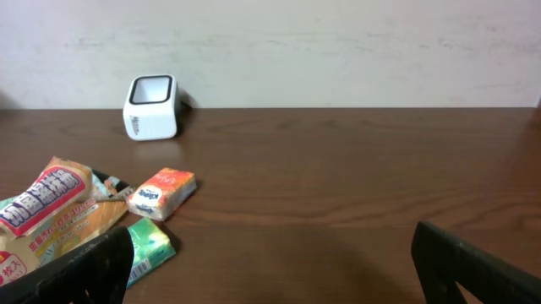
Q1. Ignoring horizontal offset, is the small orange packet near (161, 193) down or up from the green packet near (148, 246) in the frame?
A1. Up

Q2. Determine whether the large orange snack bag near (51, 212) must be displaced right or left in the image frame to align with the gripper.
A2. Right

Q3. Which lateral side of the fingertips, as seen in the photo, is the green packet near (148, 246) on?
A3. Left

